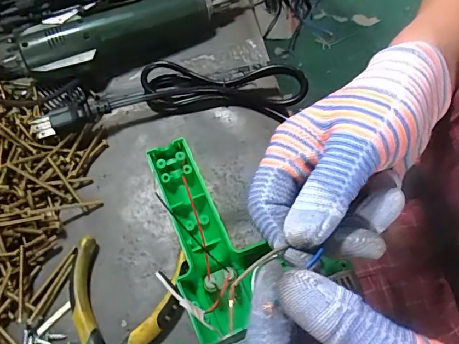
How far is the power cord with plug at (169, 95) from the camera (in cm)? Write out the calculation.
Opposite edges: (42, 116), (304, 98)
Actual size ≈ 24.0 cm
Size in the image = √((304 - 42)² + (116 - 98)²) = 263 px
Focal length ≈ 430 px
Depth = focal length · actual size / size in the image = 430 · 24.0 / 263 = 39.2 cm
